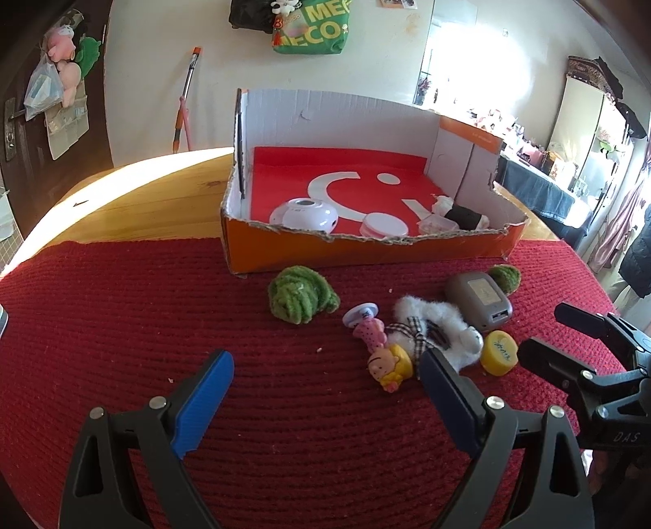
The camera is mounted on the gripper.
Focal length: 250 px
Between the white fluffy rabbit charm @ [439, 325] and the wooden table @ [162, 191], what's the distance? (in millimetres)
approximately 328mm
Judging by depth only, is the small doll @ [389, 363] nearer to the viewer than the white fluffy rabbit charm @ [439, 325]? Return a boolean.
true
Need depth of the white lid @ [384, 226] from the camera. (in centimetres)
approximately 19.7cm
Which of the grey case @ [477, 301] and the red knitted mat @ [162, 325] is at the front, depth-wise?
the red knitted mat
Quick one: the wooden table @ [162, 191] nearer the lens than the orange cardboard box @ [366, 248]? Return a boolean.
false
